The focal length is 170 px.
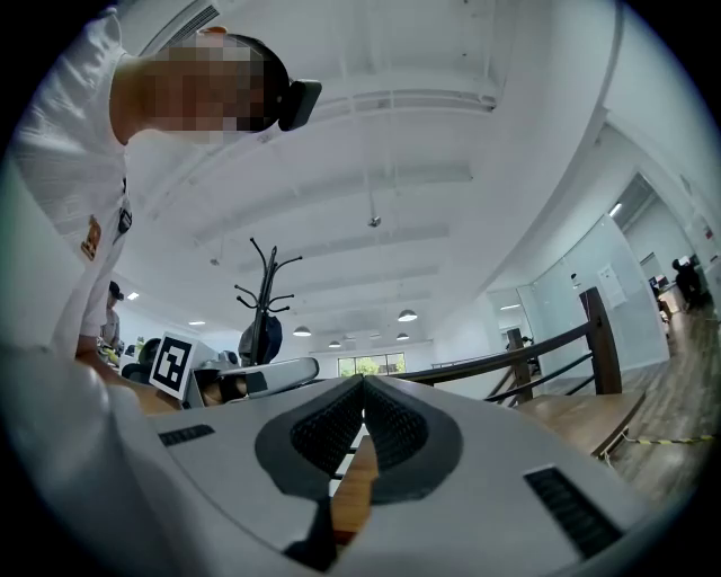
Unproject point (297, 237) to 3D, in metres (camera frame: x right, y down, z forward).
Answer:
(-1.611, -1.367, 3.970)

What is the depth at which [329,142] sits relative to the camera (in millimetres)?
2188

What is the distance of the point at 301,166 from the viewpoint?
2491mm

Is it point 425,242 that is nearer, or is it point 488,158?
point 488,158

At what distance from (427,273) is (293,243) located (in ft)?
14.021

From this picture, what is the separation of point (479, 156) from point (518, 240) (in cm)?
165.0

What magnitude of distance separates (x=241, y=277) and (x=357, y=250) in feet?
12.752

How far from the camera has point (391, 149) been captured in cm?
231.0

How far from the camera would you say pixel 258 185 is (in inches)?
104.22

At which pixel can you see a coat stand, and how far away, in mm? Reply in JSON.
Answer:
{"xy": [265, 289], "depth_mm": 949}

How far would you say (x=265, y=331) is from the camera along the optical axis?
2.747 ft

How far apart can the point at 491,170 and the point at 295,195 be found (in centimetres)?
355.1

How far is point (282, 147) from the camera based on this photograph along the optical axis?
83.44 inches

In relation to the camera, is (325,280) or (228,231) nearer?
(228,231)

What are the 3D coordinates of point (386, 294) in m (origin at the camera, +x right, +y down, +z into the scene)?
(0.935, 0.100, 6.519)

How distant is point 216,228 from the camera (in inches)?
128.17

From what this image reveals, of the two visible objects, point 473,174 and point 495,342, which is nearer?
point 473,174

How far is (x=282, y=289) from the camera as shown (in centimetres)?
574.3
